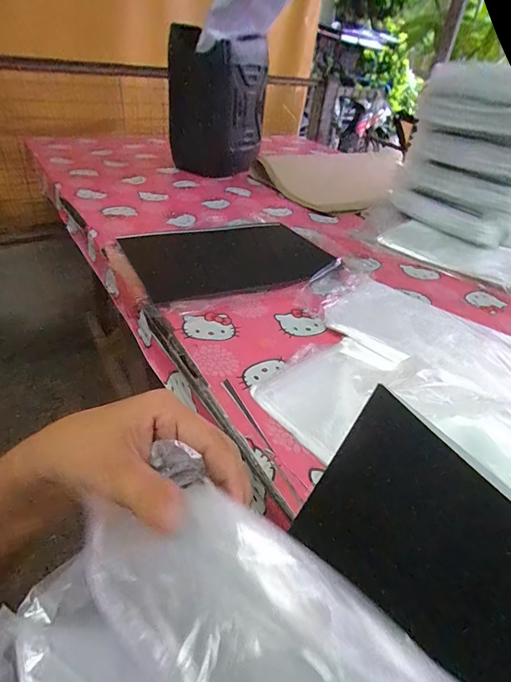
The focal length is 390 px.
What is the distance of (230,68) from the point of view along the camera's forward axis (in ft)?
3.564

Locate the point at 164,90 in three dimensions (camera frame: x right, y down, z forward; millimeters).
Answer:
(-353, -970, 1514)

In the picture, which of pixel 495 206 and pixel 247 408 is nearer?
pixel 247 408

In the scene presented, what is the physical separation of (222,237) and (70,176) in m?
0.612

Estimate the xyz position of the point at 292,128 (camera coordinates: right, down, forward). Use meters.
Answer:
(0.192, -1.100, 2.027)

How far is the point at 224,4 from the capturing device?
90.8 cm

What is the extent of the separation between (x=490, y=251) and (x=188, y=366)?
2.668ft

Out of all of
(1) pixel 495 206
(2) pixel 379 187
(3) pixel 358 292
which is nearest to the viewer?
(3) pixel 358 292

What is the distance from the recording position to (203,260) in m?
0.892

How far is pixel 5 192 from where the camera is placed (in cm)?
138.6

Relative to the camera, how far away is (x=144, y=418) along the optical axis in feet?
0.684

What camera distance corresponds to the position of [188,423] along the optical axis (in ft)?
0.685

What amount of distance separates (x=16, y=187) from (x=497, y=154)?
4.815ft

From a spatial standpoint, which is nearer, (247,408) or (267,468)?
(267,468)

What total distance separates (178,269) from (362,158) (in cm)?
94.3

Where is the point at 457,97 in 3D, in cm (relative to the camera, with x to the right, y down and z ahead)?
(49.5, -59.8, 96.0)

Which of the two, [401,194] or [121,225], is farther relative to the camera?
[401,194]

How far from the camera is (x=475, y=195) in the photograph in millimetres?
946

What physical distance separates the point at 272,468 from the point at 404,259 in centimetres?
65.8

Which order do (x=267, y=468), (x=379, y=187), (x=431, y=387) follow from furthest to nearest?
(x=379, y=187), (x=431, y=387), (x=267, y=468)

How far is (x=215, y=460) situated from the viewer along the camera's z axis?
20.1cm

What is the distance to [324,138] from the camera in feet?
6.600
